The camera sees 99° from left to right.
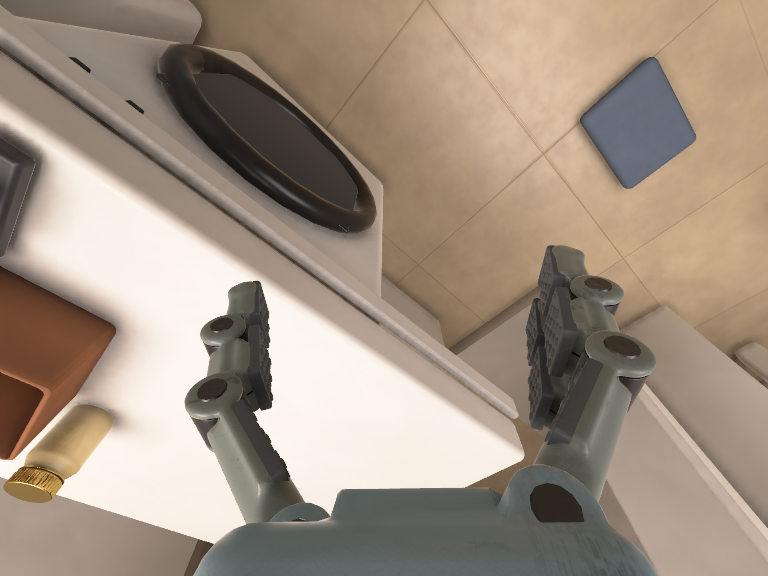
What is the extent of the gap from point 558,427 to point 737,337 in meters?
2.279

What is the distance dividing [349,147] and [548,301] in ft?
3.736

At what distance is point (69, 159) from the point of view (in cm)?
27.0

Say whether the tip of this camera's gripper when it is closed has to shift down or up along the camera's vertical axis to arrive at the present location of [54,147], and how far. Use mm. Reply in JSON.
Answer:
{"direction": "up", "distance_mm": 116}

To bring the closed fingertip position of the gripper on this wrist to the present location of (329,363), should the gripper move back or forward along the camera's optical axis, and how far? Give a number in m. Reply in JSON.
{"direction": "forward", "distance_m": 0.249}

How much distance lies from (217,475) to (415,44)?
117.8cm

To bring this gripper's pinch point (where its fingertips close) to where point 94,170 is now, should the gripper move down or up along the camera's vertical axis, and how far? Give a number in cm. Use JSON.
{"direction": "up", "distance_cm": 10.2}

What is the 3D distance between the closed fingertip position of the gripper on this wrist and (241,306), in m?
0.064

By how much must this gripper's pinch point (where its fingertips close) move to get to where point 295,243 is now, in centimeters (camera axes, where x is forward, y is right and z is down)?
(25.3, -11.4, -5.7)

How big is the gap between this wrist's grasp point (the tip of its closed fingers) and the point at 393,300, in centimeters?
117.4

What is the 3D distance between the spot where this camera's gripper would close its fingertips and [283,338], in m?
0.264

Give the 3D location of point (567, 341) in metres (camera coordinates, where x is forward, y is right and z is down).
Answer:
(0.090, 0.050, 0.015)

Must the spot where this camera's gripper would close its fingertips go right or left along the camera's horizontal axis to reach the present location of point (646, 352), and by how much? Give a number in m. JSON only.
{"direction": "right", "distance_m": 0.057}

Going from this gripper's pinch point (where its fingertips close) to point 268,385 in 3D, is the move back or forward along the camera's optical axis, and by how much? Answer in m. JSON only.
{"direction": "back", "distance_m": 0.040}

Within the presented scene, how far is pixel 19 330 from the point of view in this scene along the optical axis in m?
0.300

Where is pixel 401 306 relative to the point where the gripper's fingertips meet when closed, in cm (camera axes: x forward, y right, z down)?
(119.1, 6.5, 7.3)

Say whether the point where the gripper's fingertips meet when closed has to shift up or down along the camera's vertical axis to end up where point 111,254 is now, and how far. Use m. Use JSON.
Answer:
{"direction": "up", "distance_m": 0.035}

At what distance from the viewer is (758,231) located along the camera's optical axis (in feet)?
4.236

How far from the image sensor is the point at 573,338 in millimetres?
89

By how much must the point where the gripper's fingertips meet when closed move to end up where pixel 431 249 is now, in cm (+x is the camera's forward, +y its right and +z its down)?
(119.5, 18.8, -16.0)
